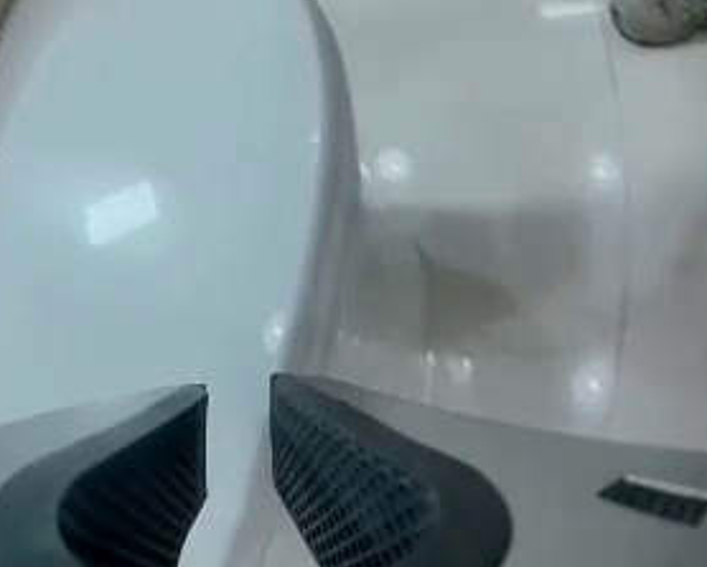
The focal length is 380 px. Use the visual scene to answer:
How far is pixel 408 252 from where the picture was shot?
1.797ft

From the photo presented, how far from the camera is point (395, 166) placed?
0.56 meters

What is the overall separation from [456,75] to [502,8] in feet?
0.44

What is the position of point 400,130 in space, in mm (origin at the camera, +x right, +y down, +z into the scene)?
(78, -224, 557)

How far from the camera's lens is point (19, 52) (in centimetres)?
133.6

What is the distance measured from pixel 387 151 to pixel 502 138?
16.3 centimetres

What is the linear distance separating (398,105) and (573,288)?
13.79 inches

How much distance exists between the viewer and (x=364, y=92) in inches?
22.74

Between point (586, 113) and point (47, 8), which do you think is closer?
point (586, 113)

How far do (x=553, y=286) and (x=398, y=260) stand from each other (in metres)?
0.20

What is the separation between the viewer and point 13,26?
1484 mm

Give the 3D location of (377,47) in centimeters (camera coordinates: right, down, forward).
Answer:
(5.8, -38.5, 57.2)

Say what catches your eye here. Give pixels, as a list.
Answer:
- lid [148,191]

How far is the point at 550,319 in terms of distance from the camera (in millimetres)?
481

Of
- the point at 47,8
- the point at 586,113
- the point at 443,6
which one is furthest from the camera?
the point at 47,8

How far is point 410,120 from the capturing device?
1.812 feet

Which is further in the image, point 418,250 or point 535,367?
point 418,250

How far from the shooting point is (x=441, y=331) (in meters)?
0.53
